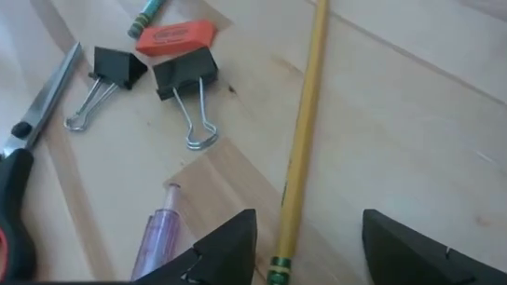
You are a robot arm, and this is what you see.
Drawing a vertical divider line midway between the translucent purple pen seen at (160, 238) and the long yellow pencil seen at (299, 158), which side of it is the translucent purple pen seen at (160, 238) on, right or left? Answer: left
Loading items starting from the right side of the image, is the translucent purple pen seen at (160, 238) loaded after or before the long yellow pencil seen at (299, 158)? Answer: after
